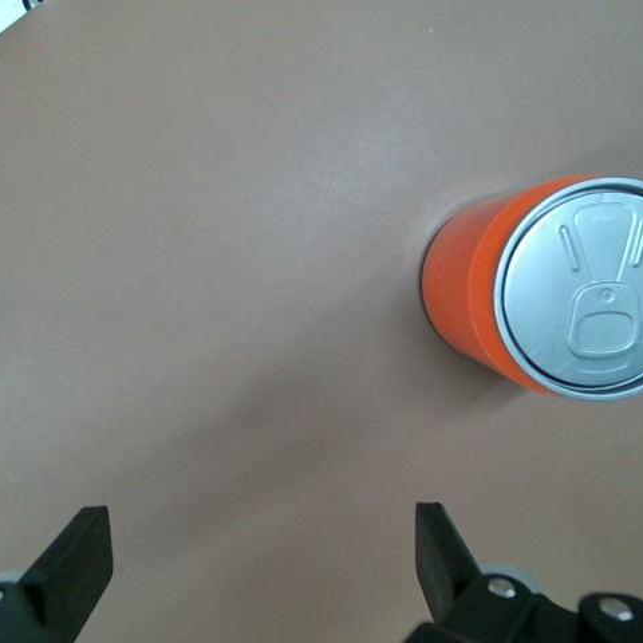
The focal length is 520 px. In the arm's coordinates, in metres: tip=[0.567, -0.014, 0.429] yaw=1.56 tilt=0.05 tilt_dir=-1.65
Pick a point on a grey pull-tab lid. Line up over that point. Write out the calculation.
Grey pull-tab lid: at (606, 287)
Spot straight below the gripper: (302, 334)
Error right in the picture ≈ 0.228 m
Error up in the picture ≈ 0.059 m
Picture right, in the arm's axes = (cos(yaw), sin(yaw)) = (cos(1.56), sin(1.56)) = (0.011, 1.000)
Picture up, in the arm's axes = (-sin(yaw), cos(yaw)) = (-1.000, 0.011)
Move = error right · picture right + error up · picture up = 0.228 · (0.011, 1.000) + 0.059 · (-1.000, 0.011) = (-0.056, 0.229) m
Target = tip + move = (0.567, -0.014) + (-0.056, 0.229) = (0.511, 0.215) m
Length of the move = √((-0.056)² + 0.229²) = 0.236 m
Lined up already (within 0.02 m)? 0.236 ≥ 0.02, so no
